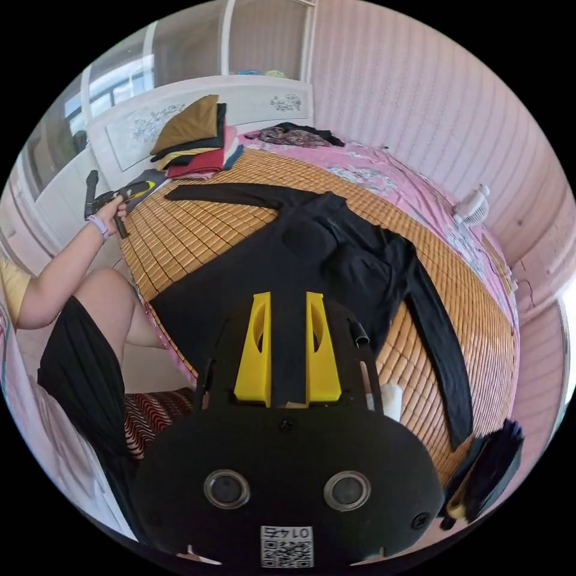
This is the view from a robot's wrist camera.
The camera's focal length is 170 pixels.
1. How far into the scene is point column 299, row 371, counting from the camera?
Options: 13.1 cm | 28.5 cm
28.5 cm
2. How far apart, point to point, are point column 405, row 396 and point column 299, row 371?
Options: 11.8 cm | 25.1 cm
25.1 cm
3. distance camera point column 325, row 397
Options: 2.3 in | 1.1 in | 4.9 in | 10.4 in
2.3 in
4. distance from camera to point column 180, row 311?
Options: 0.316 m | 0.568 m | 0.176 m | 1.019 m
0.316 m
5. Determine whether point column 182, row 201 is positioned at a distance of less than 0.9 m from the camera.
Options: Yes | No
Yes
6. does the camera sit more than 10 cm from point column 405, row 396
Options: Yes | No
Yes
